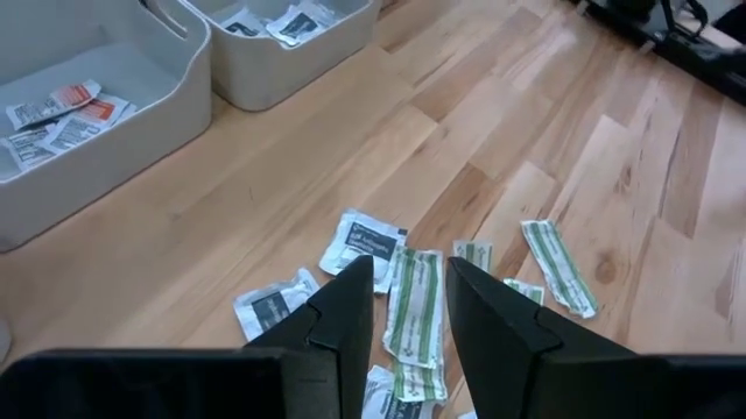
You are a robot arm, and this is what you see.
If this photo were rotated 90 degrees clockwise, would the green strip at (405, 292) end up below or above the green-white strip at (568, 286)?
Above

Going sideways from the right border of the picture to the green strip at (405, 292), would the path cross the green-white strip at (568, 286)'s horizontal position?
Yes

